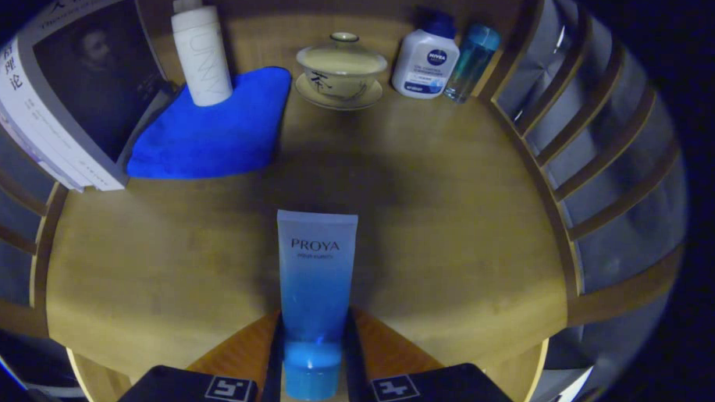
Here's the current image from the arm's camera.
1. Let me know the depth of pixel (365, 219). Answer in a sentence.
Pixel (365, 219) has a depth from the camera of 18 centimeters.
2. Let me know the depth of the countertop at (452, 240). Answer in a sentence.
The countertop at (452, 240) has a depth from the camera of 18 centimeters.
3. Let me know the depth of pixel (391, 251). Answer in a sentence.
Pixel (391, 251) has a depth from the camera of 17 centimeters.
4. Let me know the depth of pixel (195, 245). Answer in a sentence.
Pixel (195, 245) has a depth from the camera of 15 centimeters.
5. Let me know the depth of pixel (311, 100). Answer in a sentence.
Pixel (311, 100) has a depth from the camera of 22 centimeters.
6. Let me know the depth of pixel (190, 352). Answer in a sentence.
Pixel (190, 352) has a depth from the camera of 11 centimeters.
